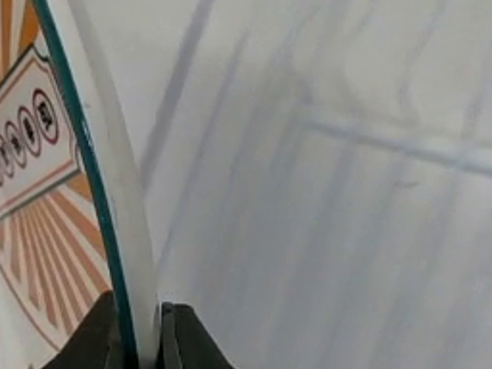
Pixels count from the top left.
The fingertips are two hundred seventy-nine millimetres off the table.
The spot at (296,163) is zero millimetres above the table.
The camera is three hundred ninety-six millimetres above the table.
